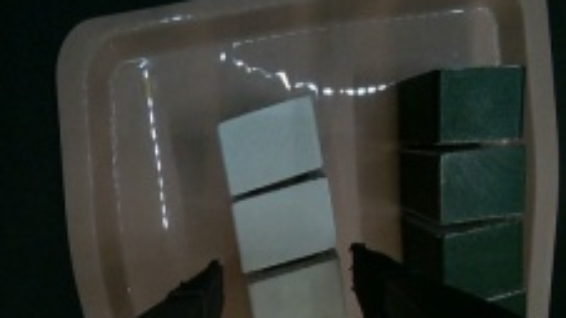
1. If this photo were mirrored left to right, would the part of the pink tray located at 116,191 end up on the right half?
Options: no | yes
yes
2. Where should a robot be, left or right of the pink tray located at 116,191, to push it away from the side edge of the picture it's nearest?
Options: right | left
left
